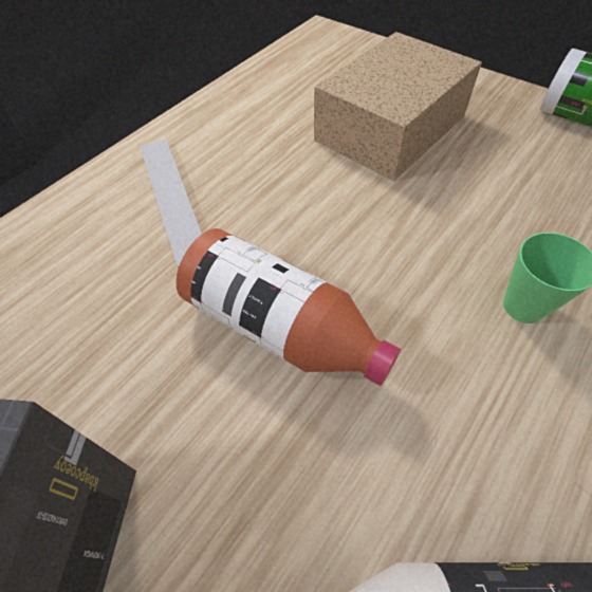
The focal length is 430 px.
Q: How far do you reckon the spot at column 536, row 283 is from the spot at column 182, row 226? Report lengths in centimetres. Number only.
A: 31
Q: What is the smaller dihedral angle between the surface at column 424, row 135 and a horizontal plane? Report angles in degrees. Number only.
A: 90
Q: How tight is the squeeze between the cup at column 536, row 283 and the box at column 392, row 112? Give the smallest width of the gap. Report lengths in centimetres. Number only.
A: 15
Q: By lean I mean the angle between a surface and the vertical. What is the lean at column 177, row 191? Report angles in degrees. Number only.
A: 90
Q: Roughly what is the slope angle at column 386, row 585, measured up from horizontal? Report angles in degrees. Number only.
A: 58
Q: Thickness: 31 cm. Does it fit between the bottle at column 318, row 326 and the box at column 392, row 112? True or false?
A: false
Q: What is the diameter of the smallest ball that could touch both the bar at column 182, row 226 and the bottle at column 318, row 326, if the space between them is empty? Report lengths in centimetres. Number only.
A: 2
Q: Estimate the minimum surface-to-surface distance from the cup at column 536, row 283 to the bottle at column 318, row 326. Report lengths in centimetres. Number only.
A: 11
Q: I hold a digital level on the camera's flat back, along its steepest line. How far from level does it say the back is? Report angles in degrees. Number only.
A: 34
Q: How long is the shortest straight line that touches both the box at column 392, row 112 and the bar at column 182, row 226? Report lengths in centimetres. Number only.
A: 16
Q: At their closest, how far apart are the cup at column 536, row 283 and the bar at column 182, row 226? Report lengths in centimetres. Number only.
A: 25
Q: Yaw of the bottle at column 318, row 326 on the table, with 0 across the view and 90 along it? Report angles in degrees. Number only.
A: 33
